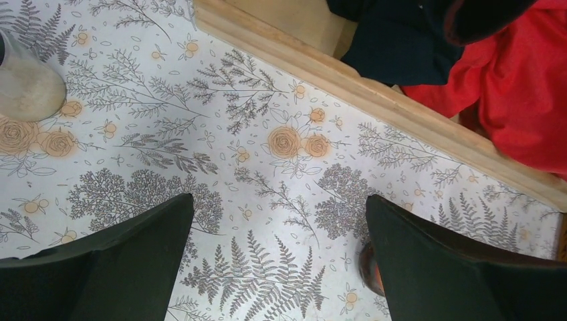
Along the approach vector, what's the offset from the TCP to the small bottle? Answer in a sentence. That'd be 13.9 cm.
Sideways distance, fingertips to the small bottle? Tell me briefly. Close to 22.6 cm left.
